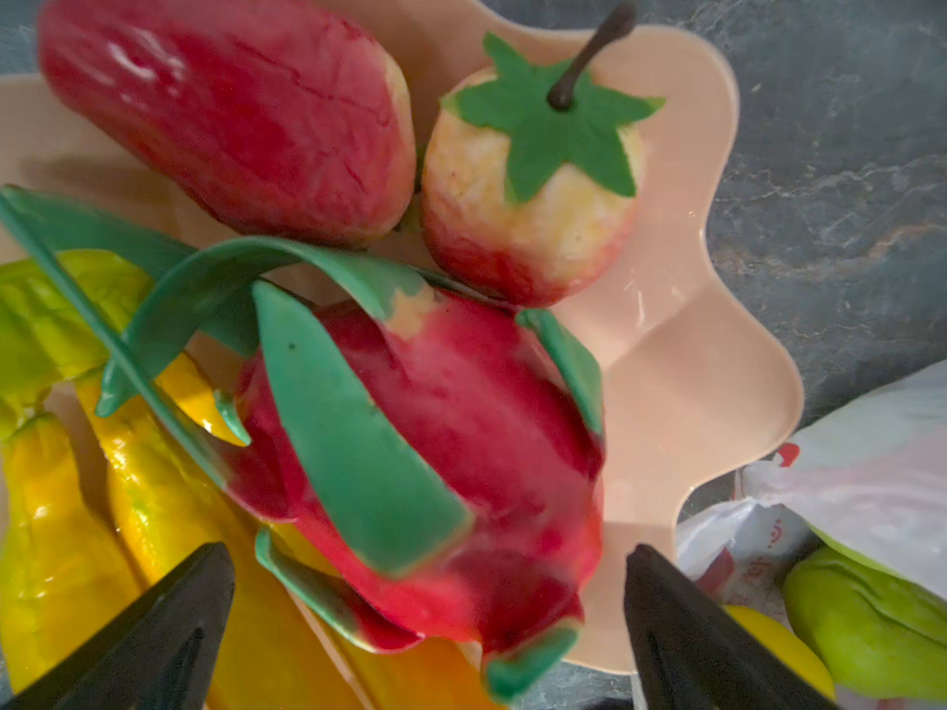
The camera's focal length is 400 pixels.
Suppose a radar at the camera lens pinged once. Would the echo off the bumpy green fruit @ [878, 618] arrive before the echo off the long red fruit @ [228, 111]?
no
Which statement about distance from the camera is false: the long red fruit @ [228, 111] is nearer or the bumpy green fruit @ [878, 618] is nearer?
the bumpy green fruit is nearer
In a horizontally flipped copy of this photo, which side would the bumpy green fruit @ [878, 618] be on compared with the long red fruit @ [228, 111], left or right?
left
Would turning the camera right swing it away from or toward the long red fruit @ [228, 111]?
away from
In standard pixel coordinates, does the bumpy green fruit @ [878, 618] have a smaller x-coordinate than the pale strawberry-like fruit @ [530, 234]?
no
